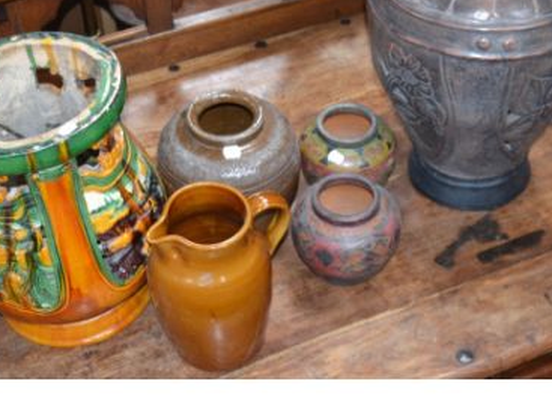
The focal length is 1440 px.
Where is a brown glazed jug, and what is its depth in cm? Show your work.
Pixel: (215, 271)
Edges: (206, 369), (223, 184)
Size in pixels = sqrt((223 - 206)^2 + (369 - 184)^2) = 186 px
True size: about 20.8 cm
Distance from the camera = focal length * true size / size in pixels = 1440 * 20.8 / 186 = 161.0 cm
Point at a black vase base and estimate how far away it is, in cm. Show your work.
Pixel: (467, 187)
Edges: (411, 181), (522, 190)
Size in pixels = sqrt((522 - 411)^2 + (190 - 181)^2) = 111 px
True size: about 14.5 cm
Distance from the camera = focal length * true size / size in pixels = 1440 * 14.5 / 111 = 188.1 cm
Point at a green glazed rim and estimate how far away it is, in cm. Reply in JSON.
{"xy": [38, 143], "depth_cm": 154.5}
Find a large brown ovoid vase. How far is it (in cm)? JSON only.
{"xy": [479, 36], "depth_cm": 164.3}
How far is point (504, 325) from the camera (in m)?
1.74
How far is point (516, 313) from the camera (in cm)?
175.1
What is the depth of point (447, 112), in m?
1.73
